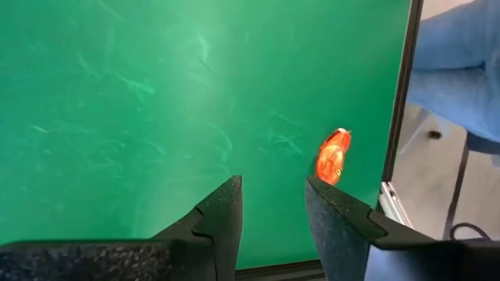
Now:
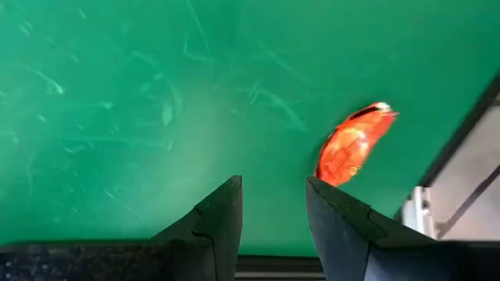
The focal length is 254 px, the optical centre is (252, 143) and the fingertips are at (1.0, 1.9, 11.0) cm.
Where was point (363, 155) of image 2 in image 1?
[341, 160]
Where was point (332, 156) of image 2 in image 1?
[323, 165]
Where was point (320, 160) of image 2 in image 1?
[317, 170]
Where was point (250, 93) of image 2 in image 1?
[267, 136]
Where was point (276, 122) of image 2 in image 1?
[284, 151]
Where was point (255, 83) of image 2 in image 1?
[270, 130]
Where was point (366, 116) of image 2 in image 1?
[335, 136]
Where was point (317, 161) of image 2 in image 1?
[315, 172]
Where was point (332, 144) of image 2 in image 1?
[321, 158]
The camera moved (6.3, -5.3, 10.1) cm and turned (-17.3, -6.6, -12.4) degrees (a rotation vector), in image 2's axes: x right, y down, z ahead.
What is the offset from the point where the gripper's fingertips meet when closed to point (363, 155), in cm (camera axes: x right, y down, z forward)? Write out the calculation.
In image 1: (341, 160)
Lens distortion: small
With the camera's turn undone = (341, 160) rotated by (17.3, 6.6, 12.4) degrees = (379, 105)
Disparity in y = 105 - 155 = -50 px
Pixels from centre = 105 - 143 = -38 px
Depth = (focal length * move down - pixels from centre * move ahead) / disparity = (254 * (-5.3) - (-38) * 10.1) / (-50) = (-1346.2 - (-383.8)) / (-50) = -962.4 / (-50) = 19.2 cm
Right of the camera = (x - centre x) * depth / focal length = (363 - 252) * 19.2 / 254 = 8.4 cm
Down from the camera = (y - centre y) * depth / focal length = (155 - 143) * 19.2 / 254 = 0.9 cm
Offset = (right, down, depth) - fingertips = (8.4, 0.9, 19.2) - (1.0, 1.9, 11.0) = (7.4, -1.0, 8.2) cm
Between the fingers? no
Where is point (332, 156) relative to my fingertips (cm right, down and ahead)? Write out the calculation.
In image 1: (323, 165)
Lens distortion: small
With the camera's turn undone = (323, 165) rotated by (17.3, 6.6, 12.4) degrees = (358, 106)
Disparity in y = 106 - 156 = -50 px
Pixels from centre = 106 - 143 = -37 px
Depth = (focal length * move down - pixels from centre * move ahead) / disparity = (254 * (-5.3) - (-37) * 10.1) / (-50) = (-1346.2 - (-373.7)) / (-50) = -972.5 / (-50) = 19.4 cm
Right of the camera = (x - centre x) * depth / focal length = (332 - 252) * 19.4 / 254 = 6.1 cm
Down from the camera = (y - centre y) * depth / focal length = (156 - 143) * 19.4 / 254 = 1.0 cm
Offset = (right, down, depth) - fingertips = (6.1, 1.0, 19.4) - (1.0, 1.9, 11.0) = (5.1, -0.9, 8.4) cm
Between the fingers? no
